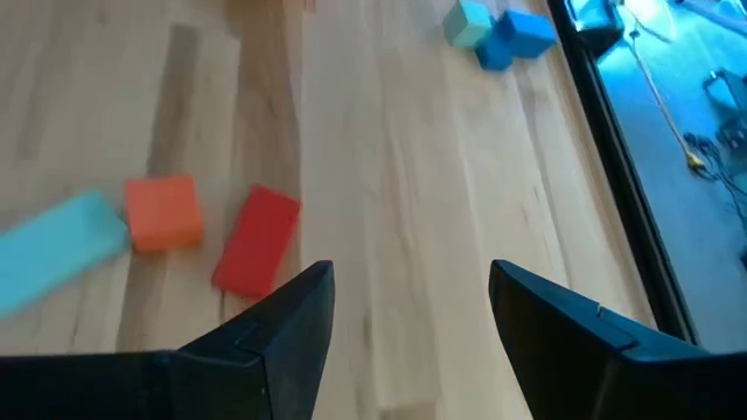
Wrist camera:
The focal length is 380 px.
The orange block at <163, 212> vs. the teal bar: which is closer to the gripper fingertips?

the orange block

Assuming the camera doesn't move, which way should the red block at <258, 238> be pushed sideways so it sits in the horizontal centre of the image?

right

